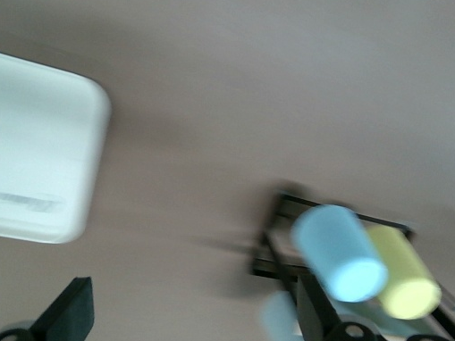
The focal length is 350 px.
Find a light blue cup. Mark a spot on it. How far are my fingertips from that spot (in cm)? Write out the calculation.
Where the fingertips would meet: at (197, 281), depth ≈ 16.4 cm
Light blue cup: at (332, 241), depth ≈ 36.2 cm
Forward = object depth − fingertip depth = 36.2 − 16.4 = 19.8 cm
Right of the fingertips ≈ 13.0 cm
Down from the fingertips ≈ 3.3 cm
Distance = √(forward² + right² + down²) = √(19.8² + 13.0² + 3.3²) = 23.9 cm
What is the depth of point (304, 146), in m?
0.462
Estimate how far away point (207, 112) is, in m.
0.425
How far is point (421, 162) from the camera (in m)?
0.500
